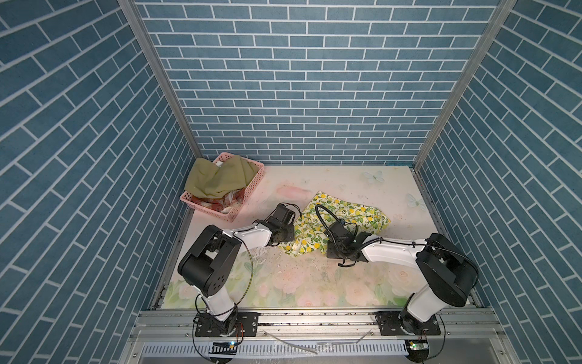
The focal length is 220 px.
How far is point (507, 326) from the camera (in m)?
0.732
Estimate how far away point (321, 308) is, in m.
0.805
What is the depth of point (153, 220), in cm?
84.6
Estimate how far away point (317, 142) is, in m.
1.163
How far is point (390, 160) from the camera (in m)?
1.263
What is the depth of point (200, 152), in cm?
119.4
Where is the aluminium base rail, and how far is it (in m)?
(282, 338), 0.729 m
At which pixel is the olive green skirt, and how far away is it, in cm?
(204, 179), 108.2 cm
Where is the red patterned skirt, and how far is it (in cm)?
(233, 198), 93.0 cm
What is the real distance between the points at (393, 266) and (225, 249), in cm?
69.4
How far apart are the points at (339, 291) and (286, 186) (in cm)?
55.0
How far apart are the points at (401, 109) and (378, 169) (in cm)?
33.5
